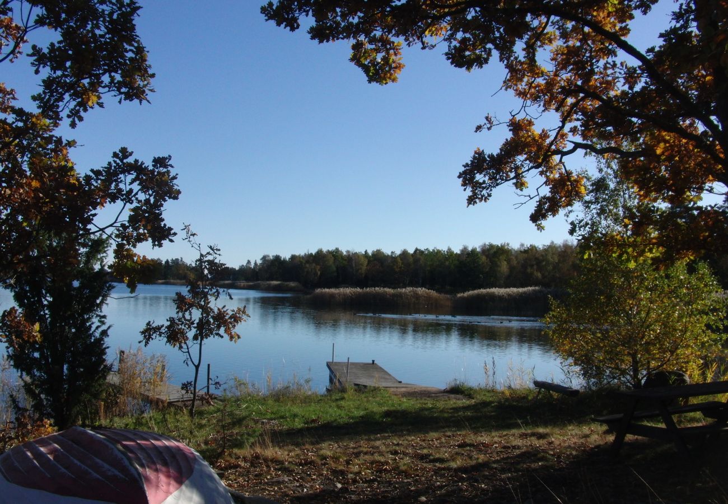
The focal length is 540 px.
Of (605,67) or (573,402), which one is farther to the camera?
(573,402)

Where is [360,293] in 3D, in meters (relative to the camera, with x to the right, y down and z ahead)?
(-0.37, 4.21, 54.47)

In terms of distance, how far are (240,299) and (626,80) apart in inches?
2248

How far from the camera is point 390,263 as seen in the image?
261ft

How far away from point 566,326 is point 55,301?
30.9 ft

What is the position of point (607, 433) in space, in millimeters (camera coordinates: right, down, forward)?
(3159, 2347, 6988)

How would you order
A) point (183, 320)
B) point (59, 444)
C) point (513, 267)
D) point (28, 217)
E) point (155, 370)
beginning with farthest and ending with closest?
point (513, 267)
point (155, 370)
point (183, 320)
point (28, 217)
point (59, 444)

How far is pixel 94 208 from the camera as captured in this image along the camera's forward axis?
422 centimetres

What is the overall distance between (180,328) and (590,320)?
302 inches

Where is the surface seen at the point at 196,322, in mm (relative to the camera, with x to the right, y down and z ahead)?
(-2784, 1170, 8984)

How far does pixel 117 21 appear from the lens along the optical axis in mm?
4238

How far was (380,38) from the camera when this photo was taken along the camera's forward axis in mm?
6754

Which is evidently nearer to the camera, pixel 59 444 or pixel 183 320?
pixel 59 444

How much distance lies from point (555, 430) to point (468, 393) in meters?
5.73

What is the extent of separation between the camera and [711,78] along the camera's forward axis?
5922 millimetres

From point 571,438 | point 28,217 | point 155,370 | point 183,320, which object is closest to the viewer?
point 28,217

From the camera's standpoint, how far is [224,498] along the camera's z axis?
2.62m

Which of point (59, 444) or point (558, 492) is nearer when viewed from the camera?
point (59, 444)

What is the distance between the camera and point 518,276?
64125 mm

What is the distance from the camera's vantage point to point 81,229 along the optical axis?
160 inches

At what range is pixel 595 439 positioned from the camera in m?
6.54

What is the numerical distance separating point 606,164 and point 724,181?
14.2 meters

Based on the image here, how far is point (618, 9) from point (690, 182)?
2.20 m
